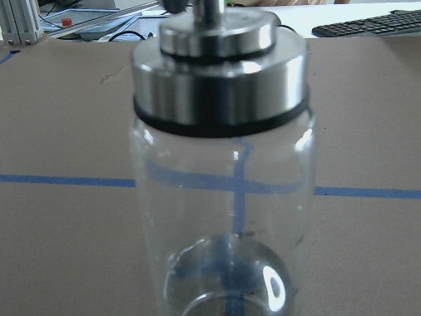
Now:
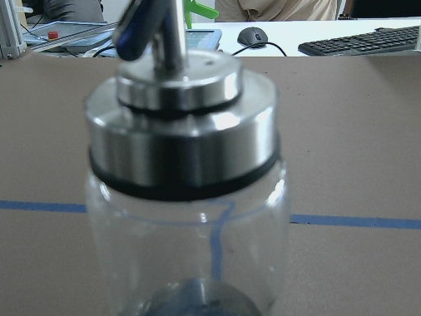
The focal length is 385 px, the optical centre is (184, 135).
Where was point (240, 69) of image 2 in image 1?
[273, 22]
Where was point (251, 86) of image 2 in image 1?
[283, 39]
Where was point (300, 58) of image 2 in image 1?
[316, 40]
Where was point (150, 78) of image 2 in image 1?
[191, 29]
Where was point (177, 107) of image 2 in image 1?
[216, 54]
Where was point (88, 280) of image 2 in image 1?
[115, 246]
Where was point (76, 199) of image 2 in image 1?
[99, 173]
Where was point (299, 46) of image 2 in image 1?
[313, 29]
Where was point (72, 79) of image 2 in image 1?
[89, 63]
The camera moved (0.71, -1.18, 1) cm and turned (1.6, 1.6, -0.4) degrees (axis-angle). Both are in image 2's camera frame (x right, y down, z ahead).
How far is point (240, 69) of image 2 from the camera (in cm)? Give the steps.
Match in image 1: (273, 22)
Lens distortion: small
Corrected for the turn = (273, 22) rotated by (-1.6, -1.6, 0.4) degrees = (262, 35)
Disparity in y = 35 - 69 = -34 px
Pixels from centre = 35 - 135 = -100 px
Depth = (focal length × move down - pixels from centre × move ahead) / disparity = (385 × (-1.18) - (-100) × 1) / (-34) = (-454.3 - (-100)) / (-34) = -354.3 / (-34) = 10.4 cm
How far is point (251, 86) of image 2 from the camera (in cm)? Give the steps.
Match in image 1: (283, 39)
Lens distortion: small
Corrected for the turn = (283, 39) rotated by (-1.6, -1.6, 0.4) degrees = (272, 52)
Disparity in y = 52 - 86 = -34 px
Pixels from centre = 52 - 135 = -83 px
Depth = (focal length × move down - pixels from centre × move ahead) / disparity = (385 × (-1.18) - (-83) × 1) / (-34) = (-454.3 - (-83)) / (-34) = -371.3 / (-34) = 10.9 cm
